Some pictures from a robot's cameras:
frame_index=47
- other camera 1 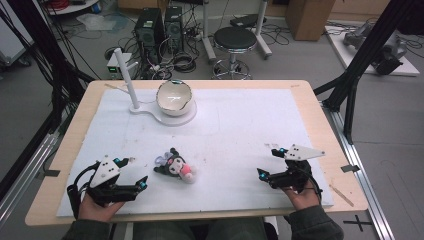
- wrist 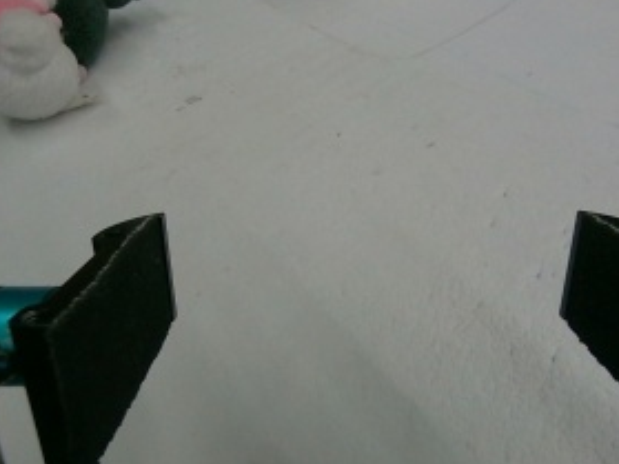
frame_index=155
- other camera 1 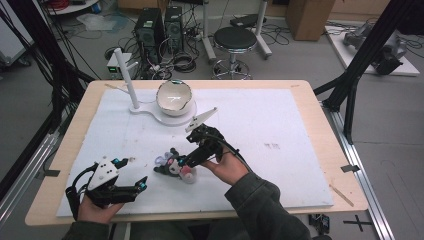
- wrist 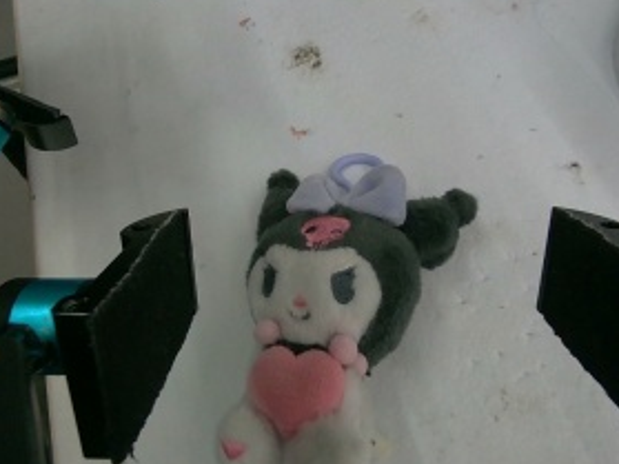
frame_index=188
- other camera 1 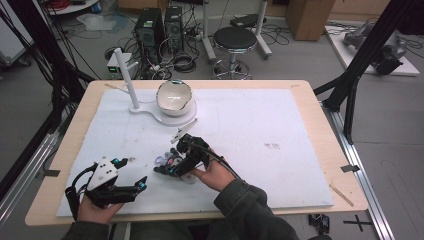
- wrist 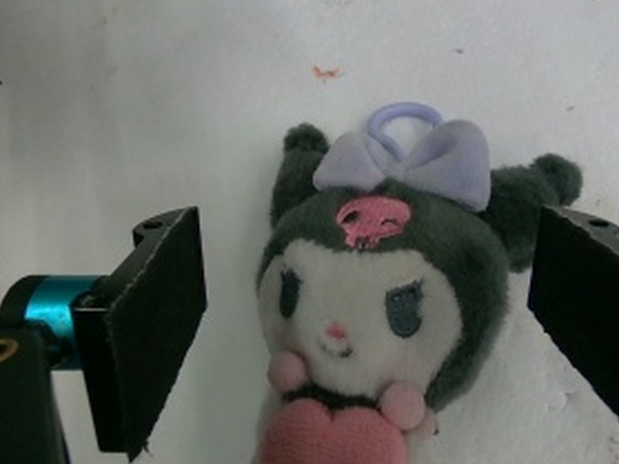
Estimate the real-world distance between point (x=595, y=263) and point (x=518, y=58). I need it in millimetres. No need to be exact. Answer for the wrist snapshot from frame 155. 214
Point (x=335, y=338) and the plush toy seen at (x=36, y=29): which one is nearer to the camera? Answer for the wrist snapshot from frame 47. point (x=335, y=338)
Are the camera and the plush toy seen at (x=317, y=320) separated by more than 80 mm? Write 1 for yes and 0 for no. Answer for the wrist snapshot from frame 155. 1
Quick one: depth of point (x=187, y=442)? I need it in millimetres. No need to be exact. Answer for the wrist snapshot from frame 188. 150
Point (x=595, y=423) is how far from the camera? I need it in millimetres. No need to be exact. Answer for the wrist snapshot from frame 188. 135
